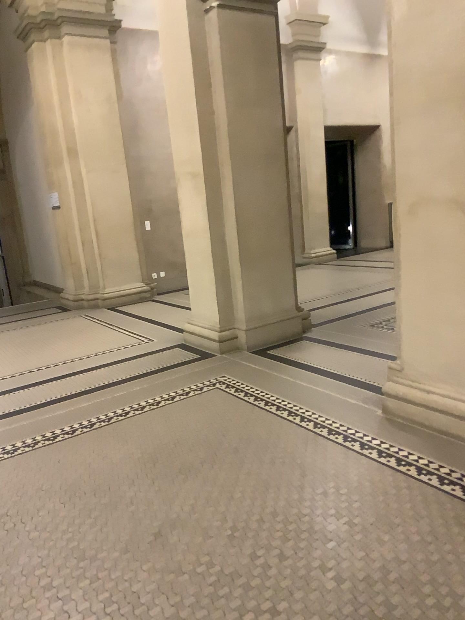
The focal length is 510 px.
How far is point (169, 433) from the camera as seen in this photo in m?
3.24

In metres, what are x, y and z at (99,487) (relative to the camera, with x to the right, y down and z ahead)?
(-0.69, 0.96, 2.69)

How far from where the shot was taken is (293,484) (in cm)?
254

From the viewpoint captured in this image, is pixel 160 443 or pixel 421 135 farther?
pixel 160 443

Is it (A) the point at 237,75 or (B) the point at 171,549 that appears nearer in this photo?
(B) the point at 171,549

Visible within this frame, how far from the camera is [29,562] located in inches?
84.7

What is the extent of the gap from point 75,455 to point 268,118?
3.39m

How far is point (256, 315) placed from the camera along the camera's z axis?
4.97m

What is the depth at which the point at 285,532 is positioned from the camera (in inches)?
85.7

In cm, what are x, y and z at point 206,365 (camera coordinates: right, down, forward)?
(-23, 55, 453)

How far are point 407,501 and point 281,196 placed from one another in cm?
327

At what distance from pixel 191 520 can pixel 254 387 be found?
5.43 feet

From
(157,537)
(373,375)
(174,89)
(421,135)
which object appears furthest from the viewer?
(174,89)

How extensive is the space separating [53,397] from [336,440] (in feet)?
7.63

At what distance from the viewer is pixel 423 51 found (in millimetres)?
2652

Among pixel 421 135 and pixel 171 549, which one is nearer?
pixel 171 549

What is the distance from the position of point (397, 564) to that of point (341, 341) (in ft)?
9.73

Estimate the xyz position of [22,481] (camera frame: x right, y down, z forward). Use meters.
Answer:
(-1.16, 0.99, 2.84)

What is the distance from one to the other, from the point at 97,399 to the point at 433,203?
2751 millimetres

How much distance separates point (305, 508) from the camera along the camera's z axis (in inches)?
91.8

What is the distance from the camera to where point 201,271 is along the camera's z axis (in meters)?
5.00

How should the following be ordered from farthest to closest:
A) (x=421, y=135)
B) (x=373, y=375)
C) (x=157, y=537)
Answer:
(x=373, y=375) > (x=421, y=135) > (x=157, y=537)

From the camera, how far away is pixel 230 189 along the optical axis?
464cm
